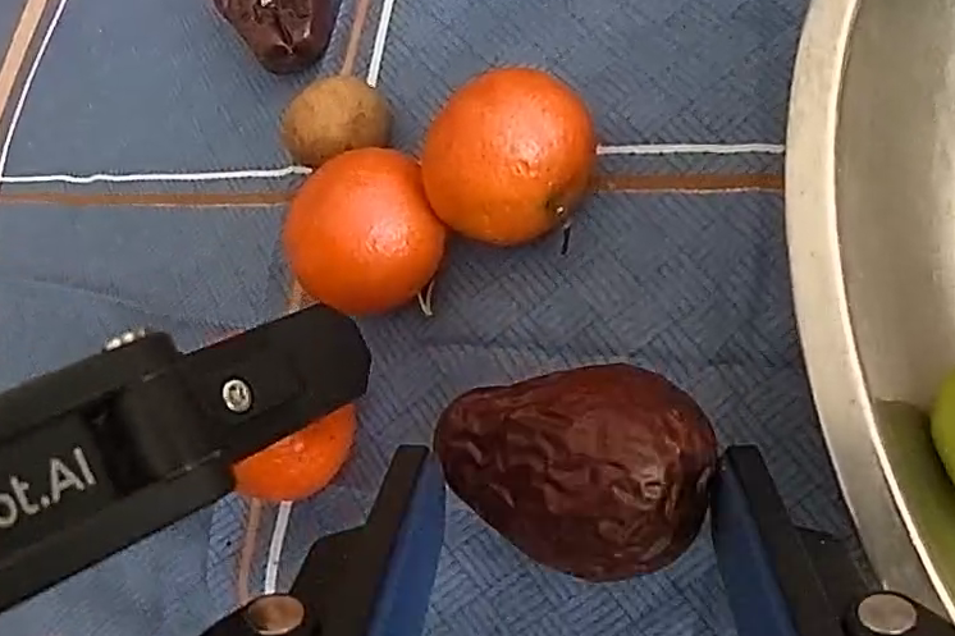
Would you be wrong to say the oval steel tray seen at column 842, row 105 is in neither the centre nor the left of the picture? no
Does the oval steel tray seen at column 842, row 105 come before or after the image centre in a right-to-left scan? before
